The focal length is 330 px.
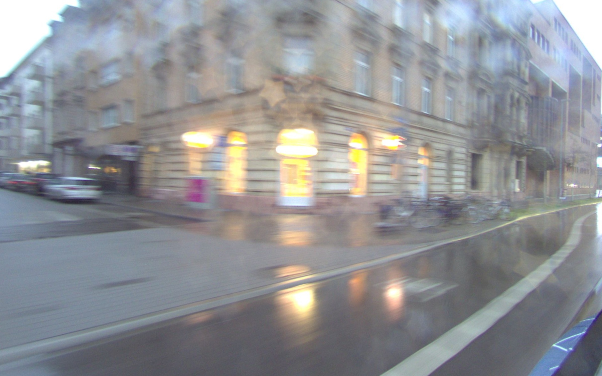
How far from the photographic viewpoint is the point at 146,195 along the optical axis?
69.4 ft

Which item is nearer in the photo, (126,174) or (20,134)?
(126,174)

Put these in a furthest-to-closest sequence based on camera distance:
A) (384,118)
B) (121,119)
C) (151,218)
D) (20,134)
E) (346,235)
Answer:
(20,134)
(121,119)
(384,118)
(151,218)
(346,235)

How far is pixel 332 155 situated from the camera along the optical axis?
559 inches

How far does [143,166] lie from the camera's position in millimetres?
21378

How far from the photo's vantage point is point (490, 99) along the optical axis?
83.2 ft

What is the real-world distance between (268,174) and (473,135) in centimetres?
1224

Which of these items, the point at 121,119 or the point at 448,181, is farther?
the point at 121,119

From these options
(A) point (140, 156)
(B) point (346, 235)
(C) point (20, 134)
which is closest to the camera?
(B) point (346, 235)

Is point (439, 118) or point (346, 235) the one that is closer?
point (346, 235)

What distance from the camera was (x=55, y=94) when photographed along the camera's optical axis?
33104 mm

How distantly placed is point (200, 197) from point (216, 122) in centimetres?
364

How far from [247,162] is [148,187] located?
10.1 metres

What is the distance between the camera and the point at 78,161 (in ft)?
97.8

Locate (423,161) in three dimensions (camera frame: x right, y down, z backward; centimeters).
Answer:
(739, -152, -1999)

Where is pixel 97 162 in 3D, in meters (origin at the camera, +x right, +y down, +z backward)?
(-16.51, -1.97, -26.63)

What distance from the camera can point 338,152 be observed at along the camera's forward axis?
14441 millimetres

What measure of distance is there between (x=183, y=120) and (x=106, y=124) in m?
12.0

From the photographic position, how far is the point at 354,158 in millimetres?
17759

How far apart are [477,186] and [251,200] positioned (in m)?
17.6

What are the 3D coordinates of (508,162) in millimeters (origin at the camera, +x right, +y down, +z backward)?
(17453, -2044, -28007)

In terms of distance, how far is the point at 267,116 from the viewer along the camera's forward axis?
1396 centimetres

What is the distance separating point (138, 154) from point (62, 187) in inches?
186
